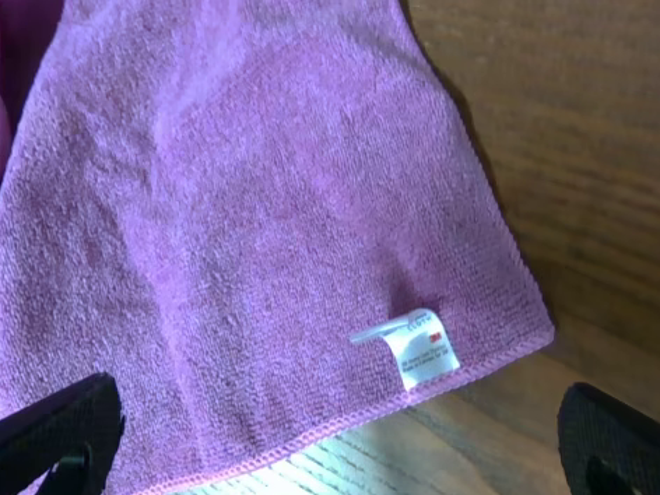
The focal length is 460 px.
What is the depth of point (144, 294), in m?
0.191
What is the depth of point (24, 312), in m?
0.178
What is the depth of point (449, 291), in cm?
14.9
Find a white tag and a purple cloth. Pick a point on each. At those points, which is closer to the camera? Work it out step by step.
White tag: pixel (414, 334), depth ≈ 15.1 cm
Purple cloth: pixel (231, 204), depth ≈ 18.2 cm
Comparison: 15.1 < 18.2
Closer to the camera: white tag
